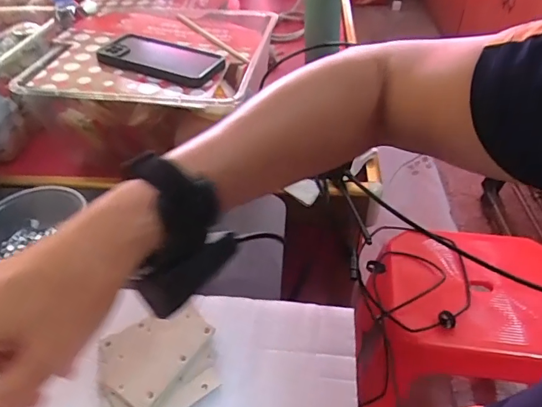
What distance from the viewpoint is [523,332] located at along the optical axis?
0.687m

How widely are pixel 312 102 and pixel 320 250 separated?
0.356 m

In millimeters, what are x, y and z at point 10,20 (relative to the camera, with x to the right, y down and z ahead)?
(-531, -374, 895)

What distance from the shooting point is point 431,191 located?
90.8 centimetres

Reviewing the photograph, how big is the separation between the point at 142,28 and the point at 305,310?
0.550m

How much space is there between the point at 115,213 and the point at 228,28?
1.825ft

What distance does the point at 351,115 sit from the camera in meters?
0.313

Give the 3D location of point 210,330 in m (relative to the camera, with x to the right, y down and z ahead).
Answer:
(-0.052, 0.109, 0.376)

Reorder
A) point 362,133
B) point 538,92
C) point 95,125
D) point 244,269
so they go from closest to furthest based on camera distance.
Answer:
point 538,92
point 362,133
point 244,269
point 95,125

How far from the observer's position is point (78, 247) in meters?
0.223

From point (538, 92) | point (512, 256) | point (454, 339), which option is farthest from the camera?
point (512, 256)

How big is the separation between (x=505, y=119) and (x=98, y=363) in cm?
35.4

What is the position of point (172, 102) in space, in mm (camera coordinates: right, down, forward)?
(-118, -120, 520)

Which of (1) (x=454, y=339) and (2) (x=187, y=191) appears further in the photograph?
(1) (x=454, y=339)

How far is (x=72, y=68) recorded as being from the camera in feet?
1.919

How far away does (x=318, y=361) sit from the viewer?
0.369 metres

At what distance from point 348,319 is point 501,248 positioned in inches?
22.58

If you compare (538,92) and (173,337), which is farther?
(173,337)

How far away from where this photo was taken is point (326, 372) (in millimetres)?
363

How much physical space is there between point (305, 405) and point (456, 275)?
1.744 ft

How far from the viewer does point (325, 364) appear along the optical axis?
0.367 m

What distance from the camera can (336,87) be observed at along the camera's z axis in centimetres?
30.8

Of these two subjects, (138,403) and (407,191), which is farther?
(407,191)
